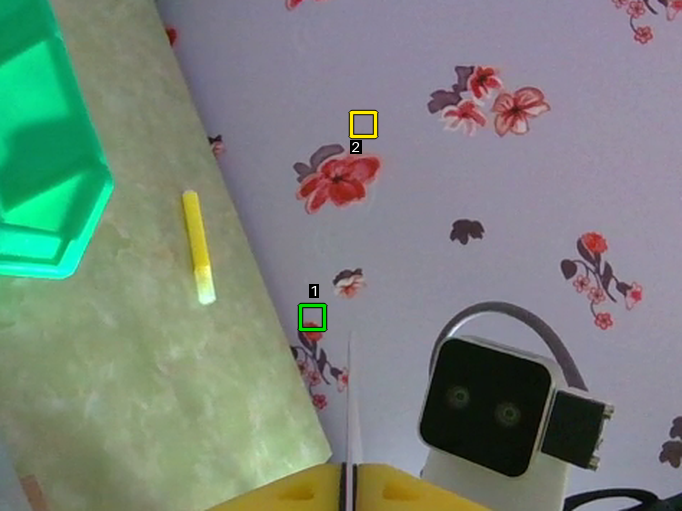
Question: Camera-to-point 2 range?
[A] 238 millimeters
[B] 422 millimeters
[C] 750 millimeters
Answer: C

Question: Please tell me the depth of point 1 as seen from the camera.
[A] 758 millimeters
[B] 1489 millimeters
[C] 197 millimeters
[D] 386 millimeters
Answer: A

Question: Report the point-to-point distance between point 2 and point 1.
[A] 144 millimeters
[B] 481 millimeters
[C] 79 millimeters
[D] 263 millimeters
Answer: D

